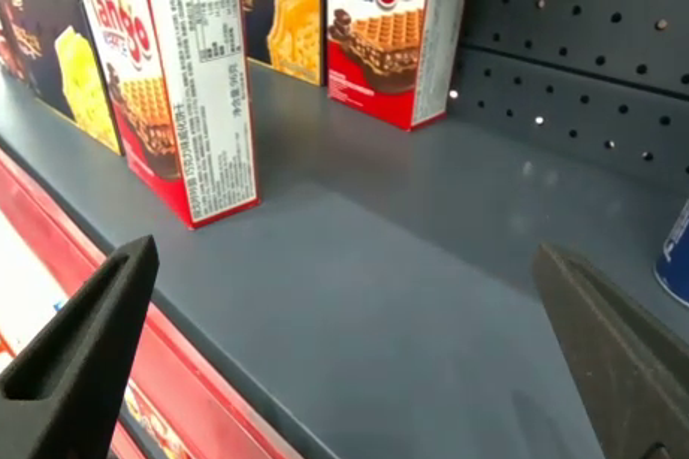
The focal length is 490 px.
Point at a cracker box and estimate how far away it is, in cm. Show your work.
Pixel: (393, 36)
Edges: (329, 65), (452, 65)
Size in pixels = 452 - 329 = 123 px
Actual size ≈ 10.6 cm
Depth = focal length × actual size / size in pixels = 490 × 10.6 / 123 = 42.2 cm
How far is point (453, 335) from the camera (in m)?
0.244
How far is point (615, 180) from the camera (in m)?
0.352
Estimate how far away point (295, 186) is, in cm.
34.2
